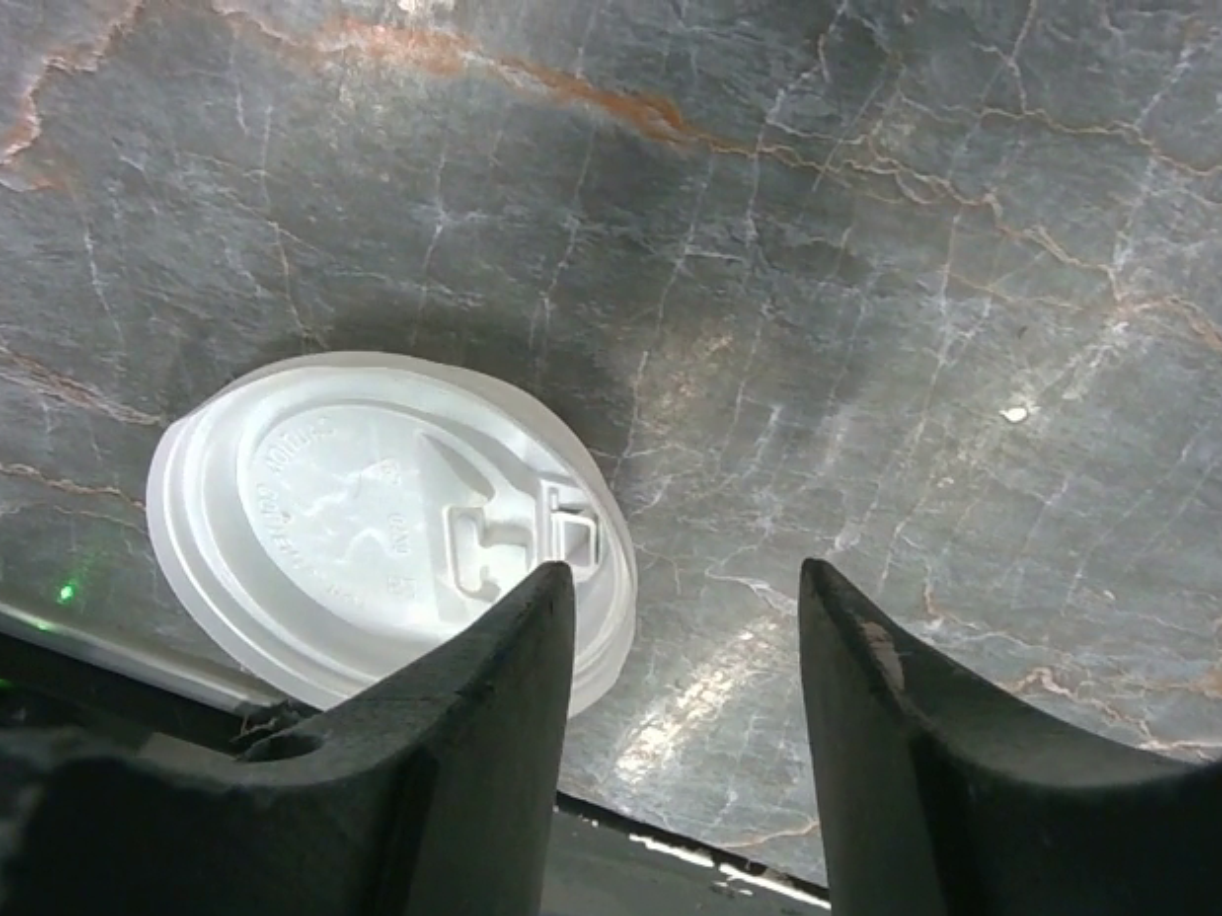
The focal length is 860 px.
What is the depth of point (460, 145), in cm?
13.1
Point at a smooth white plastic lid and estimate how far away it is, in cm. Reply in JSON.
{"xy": [374, 482], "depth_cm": 16.3}
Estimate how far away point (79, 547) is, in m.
0.182
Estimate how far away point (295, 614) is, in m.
0.185
